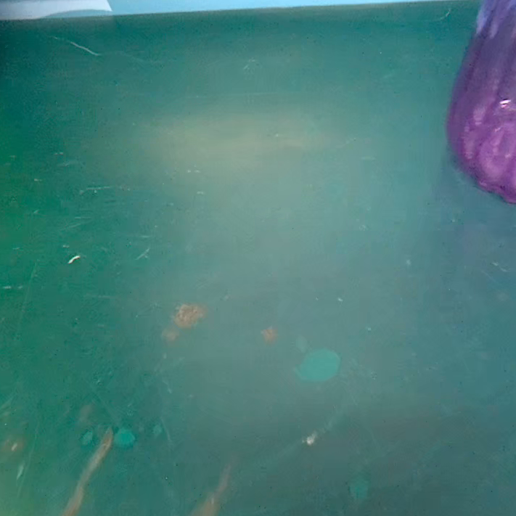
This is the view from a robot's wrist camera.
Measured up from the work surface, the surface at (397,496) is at zero millimetres.
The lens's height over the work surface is one hundred ninety millimetres.
